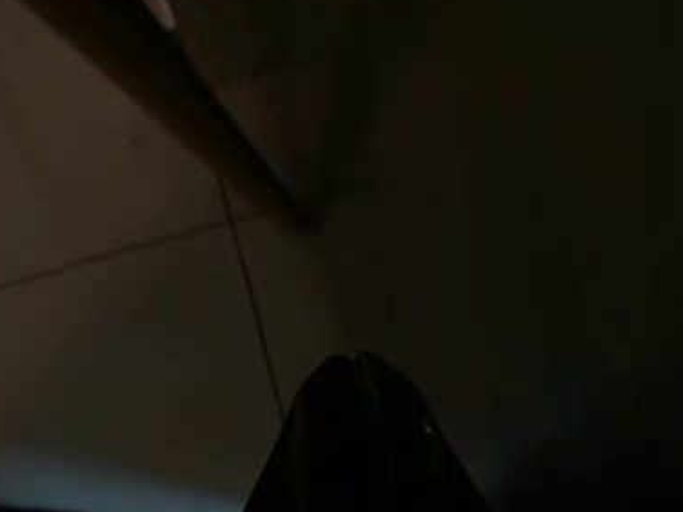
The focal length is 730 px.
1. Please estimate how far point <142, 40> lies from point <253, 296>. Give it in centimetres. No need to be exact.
32 cm
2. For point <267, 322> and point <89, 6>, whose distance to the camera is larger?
point <267, 322>
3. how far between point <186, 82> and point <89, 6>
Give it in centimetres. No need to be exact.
9 cm
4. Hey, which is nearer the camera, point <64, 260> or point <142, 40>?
point <142, 40>
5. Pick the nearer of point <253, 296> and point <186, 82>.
point <186, 82>
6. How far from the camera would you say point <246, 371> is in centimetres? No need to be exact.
62 cm
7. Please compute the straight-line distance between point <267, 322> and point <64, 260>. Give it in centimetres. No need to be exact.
20 cm
